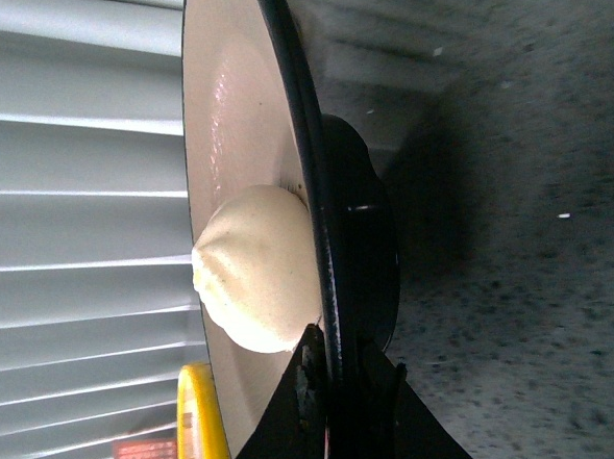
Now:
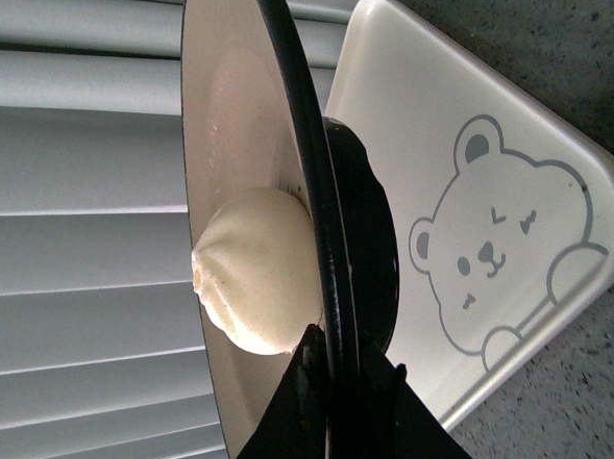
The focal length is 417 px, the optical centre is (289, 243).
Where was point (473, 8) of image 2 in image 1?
out of view
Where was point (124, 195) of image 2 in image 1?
[62, 106]
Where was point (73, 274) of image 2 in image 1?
[21, 176]
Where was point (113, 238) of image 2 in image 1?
[55, 150]
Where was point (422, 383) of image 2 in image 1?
hidden
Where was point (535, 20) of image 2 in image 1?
out of view
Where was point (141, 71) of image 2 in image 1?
[73, 5]
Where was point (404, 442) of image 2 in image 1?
on the gripper
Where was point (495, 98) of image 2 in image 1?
hidden
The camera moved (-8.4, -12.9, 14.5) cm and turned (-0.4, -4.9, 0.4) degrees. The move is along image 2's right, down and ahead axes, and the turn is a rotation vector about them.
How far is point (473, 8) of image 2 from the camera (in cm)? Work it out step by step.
Match in image 1: out of view, so can't triangulate
Depth ≈ 20.7 cm
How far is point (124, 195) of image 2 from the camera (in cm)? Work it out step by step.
Match in image 1: (62, 106)
Lens distortion: small
Corrected for the turn = (62, 106) rotated by (0.4, 4.9, -0.4) degrees = (105, 110)
Parallax in y = 110 - 195 = -85 px
Pixels from centre = 110 - 243 = -133 px
Depth = (focal length × move down - pixels from centre × move ahead) / parallax = (417 × (-12.9) - (-133) × 14.5) / (-85) = (-5379.3 - (-1928.5)) / (-85) = -3450.8 / (-85) = 40.6 cm
